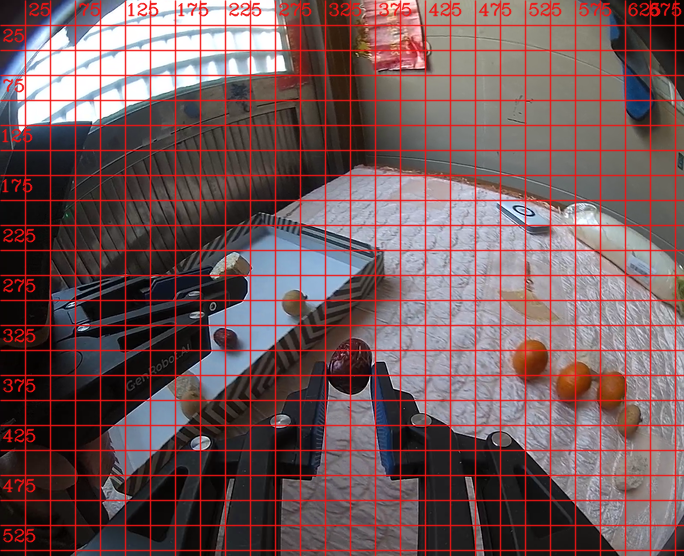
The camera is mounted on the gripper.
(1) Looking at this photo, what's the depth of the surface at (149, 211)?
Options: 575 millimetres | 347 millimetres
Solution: 347 millimetres
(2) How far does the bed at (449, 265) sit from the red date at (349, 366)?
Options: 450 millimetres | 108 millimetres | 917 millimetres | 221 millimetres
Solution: 221 millimetres
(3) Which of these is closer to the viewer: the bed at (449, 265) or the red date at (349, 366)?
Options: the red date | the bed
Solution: the red date
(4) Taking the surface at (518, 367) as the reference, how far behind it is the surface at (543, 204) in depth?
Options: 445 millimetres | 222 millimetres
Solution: 222 millimetres
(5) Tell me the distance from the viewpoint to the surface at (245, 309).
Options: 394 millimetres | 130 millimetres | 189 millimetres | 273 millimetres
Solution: 273 millimetres
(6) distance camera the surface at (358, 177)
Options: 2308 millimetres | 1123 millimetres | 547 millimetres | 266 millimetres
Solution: 547 millimetres
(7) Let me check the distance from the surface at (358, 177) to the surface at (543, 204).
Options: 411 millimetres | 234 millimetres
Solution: 411 millimetres
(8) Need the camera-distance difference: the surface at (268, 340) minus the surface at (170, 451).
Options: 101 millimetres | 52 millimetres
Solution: 101 millimetres
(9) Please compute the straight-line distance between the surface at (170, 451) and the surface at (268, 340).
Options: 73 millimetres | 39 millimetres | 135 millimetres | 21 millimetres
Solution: 135 millimetres
